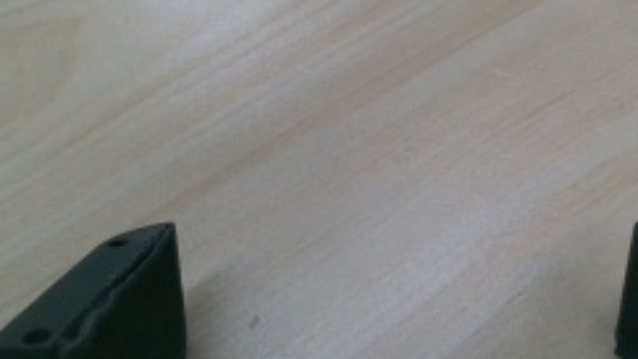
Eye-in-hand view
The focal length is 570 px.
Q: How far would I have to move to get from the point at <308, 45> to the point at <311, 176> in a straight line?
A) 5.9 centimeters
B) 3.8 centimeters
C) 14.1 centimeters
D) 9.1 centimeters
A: B) 3.8 centimeters
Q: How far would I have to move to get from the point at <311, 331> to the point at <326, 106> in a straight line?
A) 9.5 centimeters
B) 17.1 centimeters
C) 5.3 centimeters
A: C) 5.3 centimeters
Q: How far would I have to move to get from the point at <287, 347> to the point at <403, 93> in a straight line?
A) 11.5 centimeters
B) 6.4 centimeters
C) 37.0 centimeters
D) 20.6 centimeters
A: B) 6.4 centimeters
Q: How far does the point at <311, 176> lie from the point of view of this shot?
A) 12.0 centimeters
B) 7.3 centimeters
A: A) 12.0 centimeters
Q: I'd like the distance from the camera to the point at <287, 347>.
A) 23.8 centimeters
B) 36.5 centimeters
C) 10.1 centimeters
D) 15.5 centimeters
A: C) 10.1 centimeters
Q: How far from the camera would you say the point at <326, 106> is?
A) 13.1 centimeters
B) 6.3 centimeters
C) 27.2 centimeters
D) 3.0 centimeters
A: A) 13.1 centimeters
